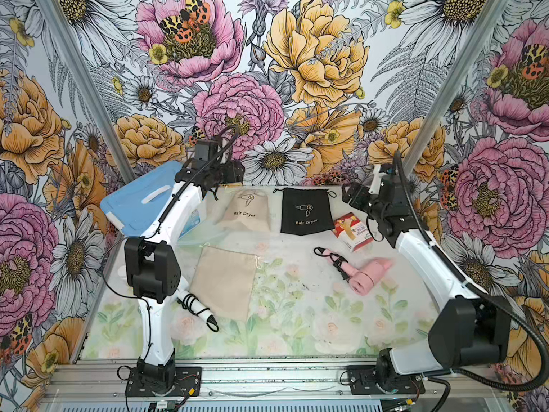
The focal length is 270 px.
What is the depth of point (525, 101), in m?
0.68
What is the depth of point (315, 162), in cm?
118.2
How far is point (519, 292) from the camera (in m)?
0.70
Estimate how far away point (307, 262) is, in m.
1.00
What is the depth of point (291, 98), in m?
0.97
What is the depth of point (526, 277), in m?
0.68
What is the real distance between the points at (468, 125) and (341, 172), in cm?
47.4
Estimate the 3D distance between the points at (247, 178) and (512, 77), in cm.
91.0
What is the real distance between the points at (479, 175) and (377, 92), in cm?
41.7
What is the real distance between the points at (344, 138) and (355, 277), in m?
0.54
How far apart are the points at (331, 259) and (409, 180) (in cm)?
55.1
